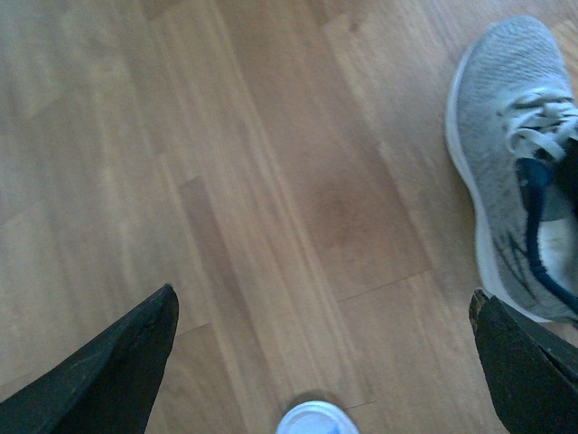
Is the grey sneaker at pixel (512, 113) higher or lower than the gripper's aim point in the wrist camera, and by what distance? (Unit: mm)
6 millimetres up

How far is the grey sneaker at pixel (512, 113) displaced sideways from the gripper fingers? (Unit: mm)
159 millimetres to the right

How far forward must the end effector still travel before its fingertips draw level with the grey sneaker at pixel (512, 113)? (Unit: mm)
194 millimetres

